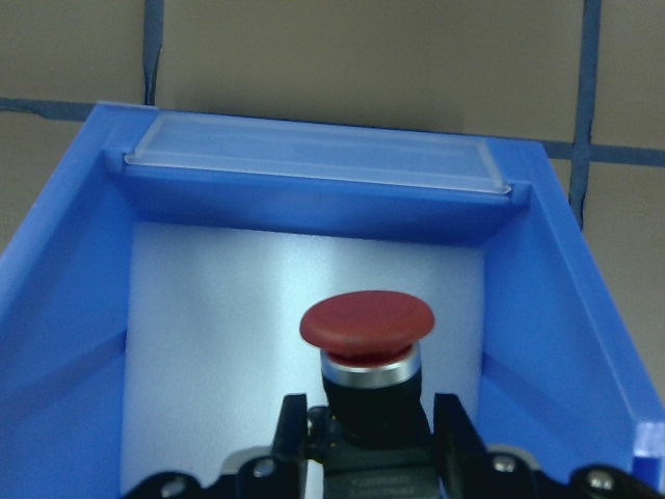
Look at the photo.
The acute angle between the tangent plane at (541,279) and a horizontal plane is 87 degrees.
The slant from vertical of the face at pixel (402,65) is 90 degrees.
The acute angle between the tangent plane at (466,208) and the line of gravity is 28 degrees.
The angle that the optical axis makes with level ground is 86 degrees.
